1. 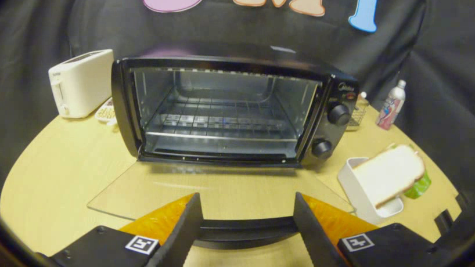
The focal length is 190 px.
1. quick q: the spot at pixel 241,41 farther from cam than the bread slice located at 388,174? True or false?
true
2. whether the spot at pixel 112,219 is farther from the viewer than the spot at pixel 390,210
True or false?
false
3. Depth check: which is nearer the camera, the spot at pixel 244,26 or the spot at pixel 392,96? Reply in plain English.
The spot at pixel 392,96.
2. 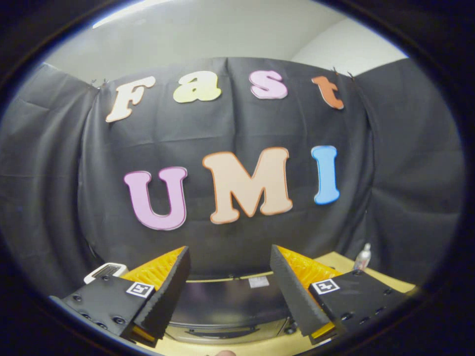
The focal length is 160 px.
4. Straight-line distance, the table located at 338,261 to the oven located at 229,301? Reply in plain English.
About 59.8 cm.
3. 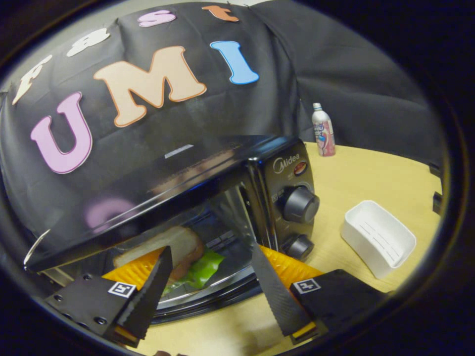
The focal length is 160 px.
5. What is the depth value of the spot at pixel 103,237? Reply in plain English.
7.0 cm.
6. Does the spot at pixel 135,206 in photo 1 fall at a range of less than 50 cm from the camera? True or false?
true
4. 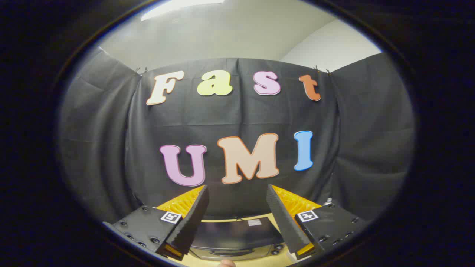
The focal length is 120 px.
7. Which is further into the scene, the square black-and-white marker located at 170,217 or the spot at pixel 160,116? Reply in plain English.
The spot at pixel 160,116 sits farther back.
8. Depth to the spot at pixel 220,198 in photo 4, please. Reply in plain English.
I'd estimate 67.9 cm.
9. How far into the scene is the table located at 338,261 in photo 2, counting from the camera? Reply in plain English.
61.7 cm or so.
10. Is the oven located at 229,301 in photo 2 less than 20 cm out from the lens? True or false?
false
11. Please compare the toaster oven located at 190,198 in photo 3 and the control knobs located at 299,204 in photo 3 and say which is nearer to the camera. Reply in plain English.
The toaster oven sits closer.
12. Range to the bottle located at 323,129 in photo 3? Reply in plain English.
That's 46.3 cm.
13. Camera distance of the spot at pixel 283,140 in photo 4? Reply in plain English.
It's about 76.4 cm away.
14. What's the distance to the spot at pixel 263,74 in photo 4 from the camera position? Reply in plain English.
Roughly 79.4 cm from the viewpoint.
